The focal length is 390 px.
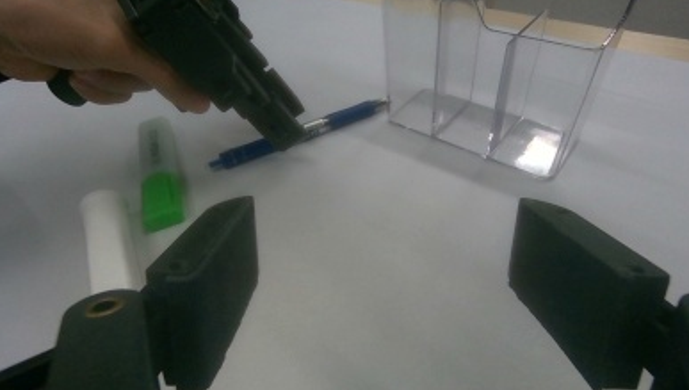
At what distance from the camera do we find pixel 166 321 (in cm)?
6.6

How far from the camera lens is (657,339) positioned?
65 millimetres

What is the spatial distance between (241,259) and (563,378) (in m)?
0.152

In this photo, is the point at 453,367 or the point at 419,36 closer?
the point at 453,367

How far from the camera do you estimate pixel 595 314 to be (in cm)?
7.2

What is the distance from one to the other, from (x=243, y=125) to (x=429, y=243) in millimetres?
187

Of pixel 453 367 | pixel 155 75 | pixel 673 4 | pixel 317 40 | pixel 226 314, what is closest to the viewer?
pixel 226 314

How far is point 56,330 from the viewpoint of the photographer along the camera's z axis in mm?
203

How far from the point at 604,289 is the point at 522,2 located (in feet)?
0.746

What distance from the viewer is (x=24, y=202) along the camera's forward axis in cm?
27.9

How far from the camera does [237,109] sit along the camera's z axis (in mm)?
232

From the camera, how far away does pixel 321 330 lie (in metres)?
0.188

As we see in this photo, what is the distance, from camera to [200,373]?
0.227ft

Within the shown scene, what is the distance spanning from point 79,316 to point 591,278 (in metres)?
0.089

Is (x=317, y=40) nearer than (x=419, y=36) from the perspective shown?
No

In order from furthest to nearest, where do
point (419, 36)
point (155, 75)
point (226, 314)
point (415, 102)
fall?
point (415, 102)
point (419, 36)
point (155, 75)
point (226, 314)

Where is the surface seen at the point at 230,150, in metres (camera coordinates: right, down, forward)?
(-0.083, -0.033, 0.284)

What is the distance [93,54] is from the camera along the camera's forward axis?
0.192m

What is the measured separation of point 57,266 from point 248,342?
0.138 meters

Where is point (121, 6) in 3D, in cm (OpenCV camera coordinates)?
(-10.6, -9.0, 18.4)

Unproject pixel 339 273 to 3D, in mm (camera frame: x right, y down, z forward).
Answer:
(-3, 42, 210)

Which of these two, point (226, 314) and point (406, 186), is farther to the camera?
point (406, 186)

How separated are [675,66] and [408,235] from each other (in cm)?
29.1
